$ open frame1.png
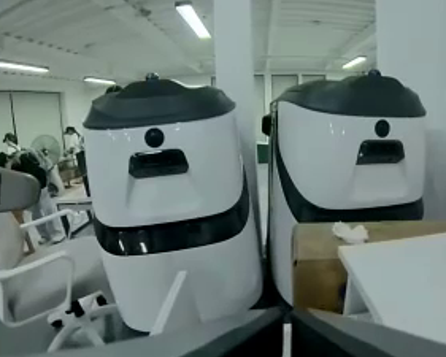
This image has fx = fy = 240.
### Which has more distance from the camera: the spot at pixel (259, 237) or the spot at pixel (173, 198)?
spot at pixel (259, 237)

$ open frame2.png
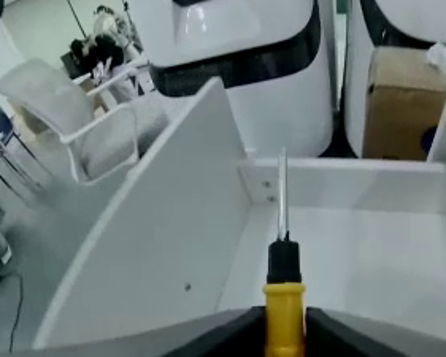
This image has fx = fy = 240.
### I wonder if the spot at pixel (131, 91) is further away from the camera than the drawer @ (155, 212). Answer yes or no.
Yes.

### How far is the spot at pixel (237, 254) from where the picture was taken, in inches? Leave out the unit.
12.2

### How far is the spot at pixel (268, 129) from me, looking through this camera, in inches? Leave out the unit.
30.0

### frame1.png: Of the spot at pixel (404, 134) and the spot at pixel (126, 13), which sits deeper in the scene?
spot at pixel (126, 13)

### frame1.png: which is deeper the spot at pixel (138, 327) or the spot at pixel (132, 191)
spot at pixel (138, 327)

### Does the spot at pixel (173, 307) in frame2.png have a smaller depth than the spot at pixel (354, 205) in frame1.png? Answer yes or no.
Yes.

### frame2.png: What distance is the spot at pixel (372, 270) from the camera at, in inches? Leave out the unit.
9.1

